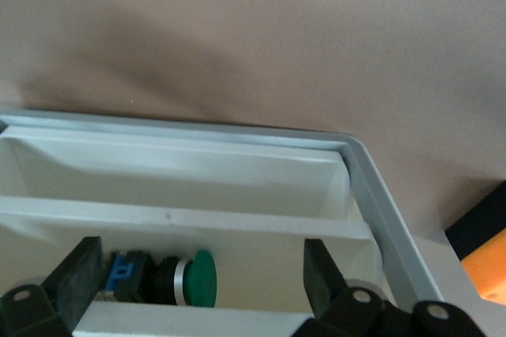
Query: If I want the jaws centered on the green-capped button vertically in the wrist view, how far up or down do I go, in centimeters? No need to be exact. Answer in a sentence.
Result: In the gripper frame, the green-capped button's up/down displacement from the approach line is 3 cm down.
Query: L/R offset to the green-capped button from the tips, in centimeters? No need to be exact. Answer in a sentence.
Result: I need to move sideways to line up with the green-capped button, and the move is 1 cm to the left.
Query: Tell me the distance between the camera and the green-capped button. Measure in centimeters. No need to be exact. Answer in a sentence.
Result: The camera is separated from the green-capped button by 20 cm.
